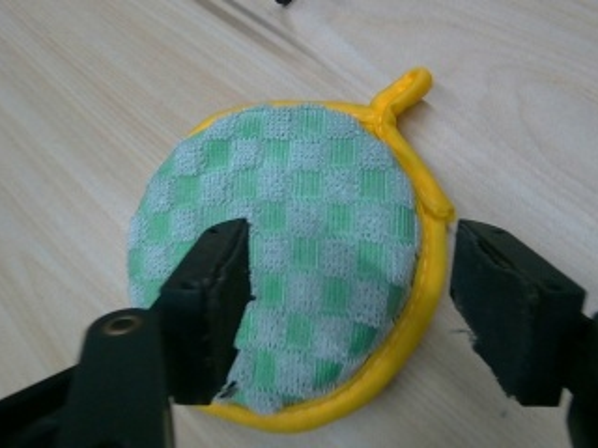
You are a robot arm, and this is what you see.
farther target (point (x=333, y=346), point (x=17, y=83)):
point (x=17, y=83)
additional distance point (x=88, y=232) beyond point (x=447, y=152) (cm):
3.5
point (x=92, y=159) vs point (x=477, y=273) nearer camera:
point (x=477, y=273)
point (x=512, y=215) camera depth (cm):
14.4
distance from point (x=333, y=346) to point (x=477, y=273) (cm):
5.3
